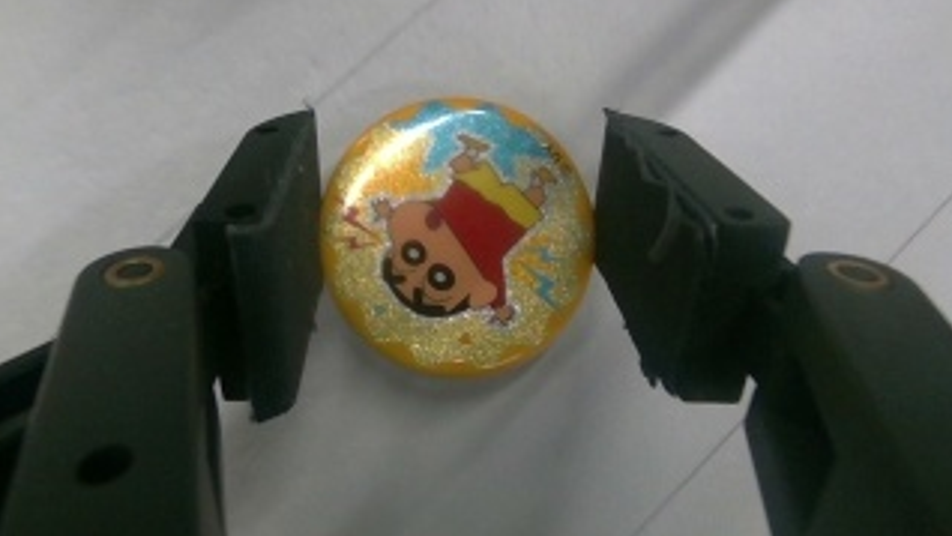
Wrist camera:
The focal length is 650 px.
[request] how wide the round badge near column 456, row 211 is (inches)? Format: JSON
[reply] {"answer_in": 1.5}
[request] Let me know the depth of the round badge near column 456, row 211. Answer in inches. Format: JSON
[reply] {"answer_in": 3.6}
